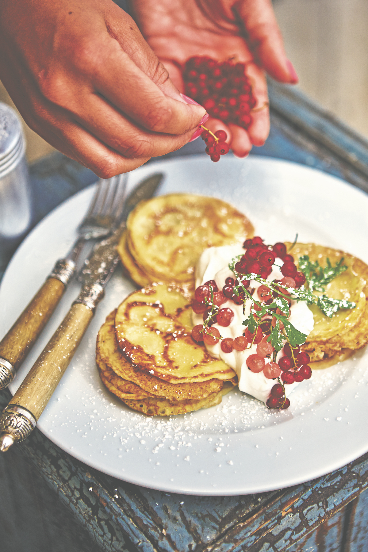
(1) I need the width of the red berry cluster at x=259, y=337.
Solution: 65 millimetres
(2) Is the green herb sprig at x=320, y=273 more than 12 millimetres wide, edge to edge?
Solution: yes
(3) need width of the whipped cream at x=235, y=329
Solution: 72 millimetres
